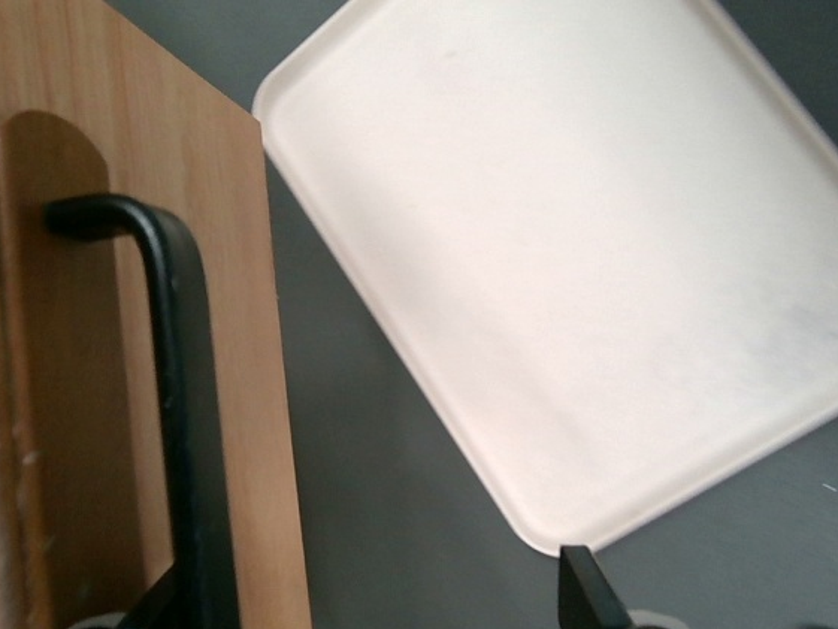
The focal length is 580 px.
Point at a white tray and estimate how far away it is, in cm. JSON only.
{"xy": [610, 245], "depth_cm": 36.0}
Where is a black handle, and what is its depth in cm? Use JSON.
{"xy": [94, 217], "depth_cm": 13.1}
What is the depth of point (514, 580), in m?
0.380
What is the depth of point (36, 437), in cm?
12.6
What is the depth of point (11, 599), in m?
0.119
